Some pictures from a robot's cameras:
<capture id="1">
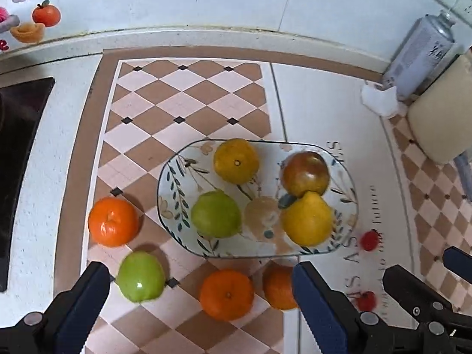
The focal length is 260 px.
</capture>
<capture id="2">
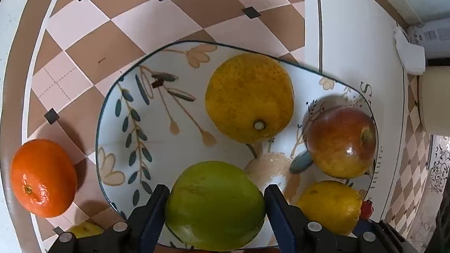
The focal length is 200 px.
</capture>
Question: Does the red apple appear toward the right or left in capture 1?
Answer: Left.

